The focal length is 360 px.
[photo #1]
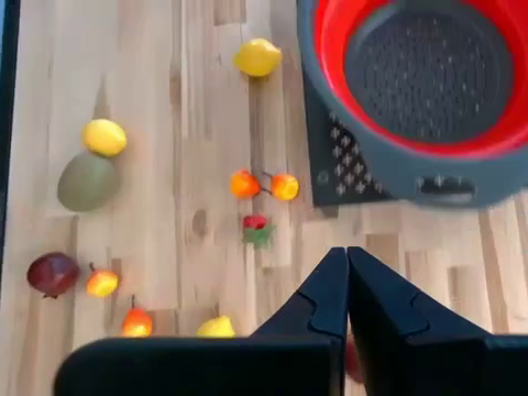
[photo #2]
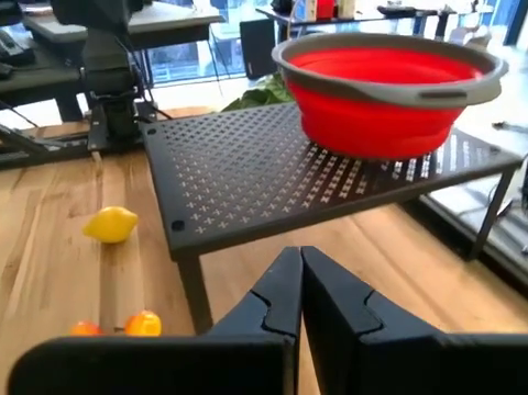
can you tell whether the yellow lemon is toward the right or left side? left
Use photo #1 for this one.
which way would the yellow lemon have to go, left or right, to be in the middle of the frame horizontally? right
